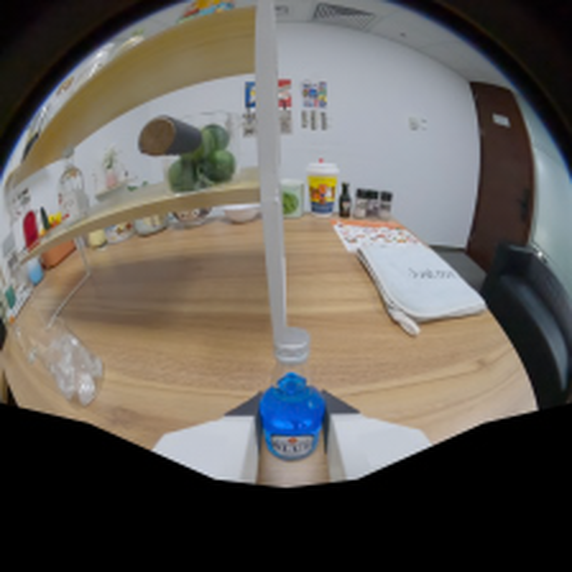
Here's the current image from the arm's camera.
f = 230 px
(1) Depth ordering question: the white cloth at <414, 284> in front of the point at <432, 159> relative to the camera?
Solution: Yes.
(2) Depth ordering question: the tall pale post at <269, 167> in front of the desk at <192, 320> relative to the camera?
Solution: Yes.
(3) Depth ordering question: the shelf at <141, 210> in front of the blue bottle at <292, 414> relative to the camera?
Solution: No.
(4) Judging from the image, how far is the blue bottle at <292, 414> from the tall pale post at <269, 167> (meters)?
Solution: It's about 0.134 meters.
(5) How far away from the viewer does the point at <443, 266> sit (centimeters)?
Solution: I'd estimate 32.6 centimeters.
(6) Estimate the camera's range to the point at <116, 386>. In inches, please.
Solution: I'd say 6.7 inches.
